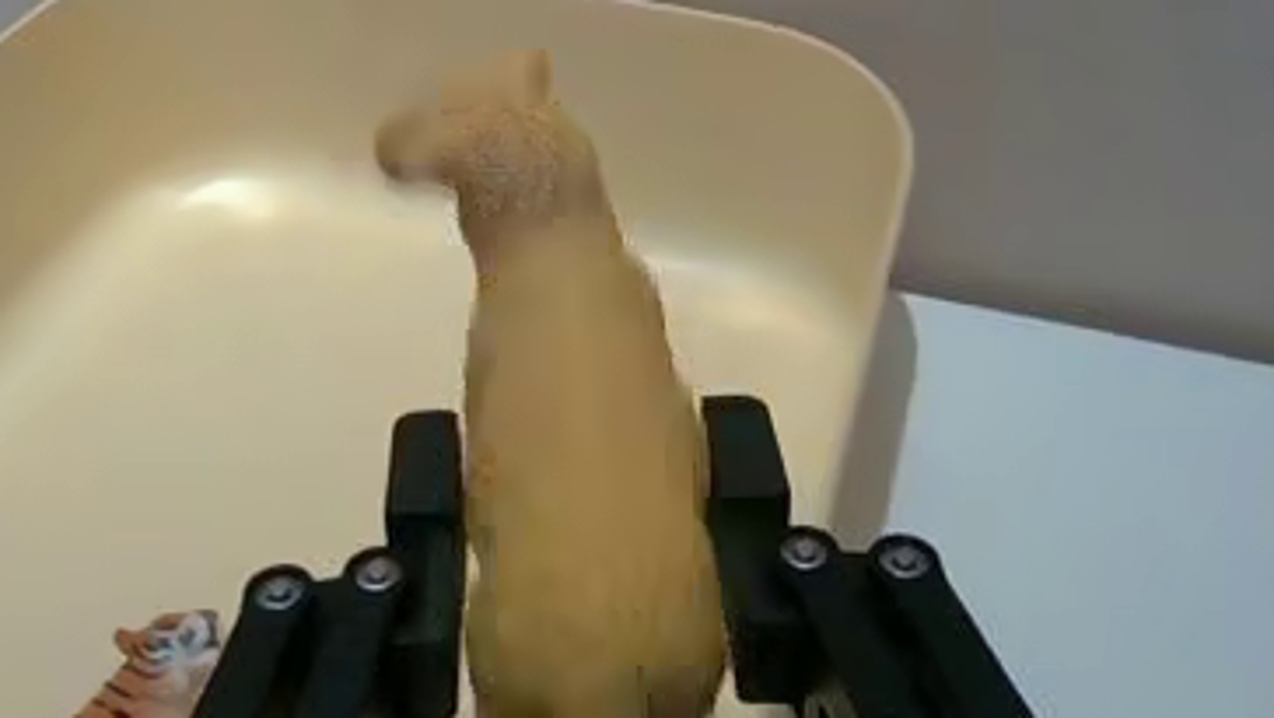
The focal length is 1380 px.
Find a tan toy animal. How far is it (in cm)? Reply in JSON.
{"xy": [596, 614], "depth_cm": 14.8}
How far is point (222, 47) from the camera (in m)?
0.412
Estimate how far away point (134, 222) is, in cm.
42.1
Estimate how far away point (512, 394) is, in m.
0.162
